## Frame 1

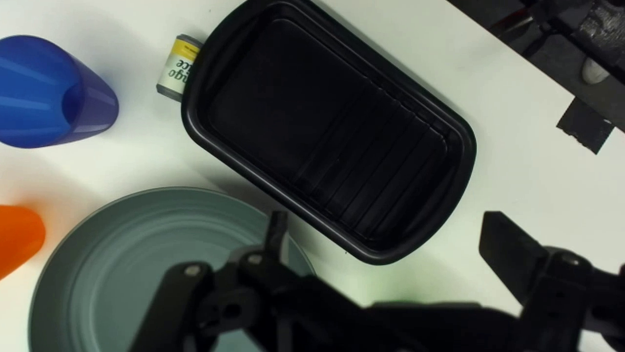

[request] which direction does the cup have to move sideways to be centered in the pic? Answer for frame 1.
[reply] Right
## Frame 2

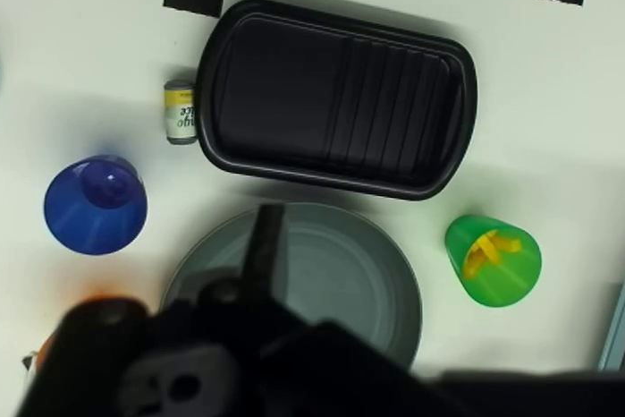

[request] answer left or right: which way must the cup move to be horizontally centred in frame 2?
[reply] Left
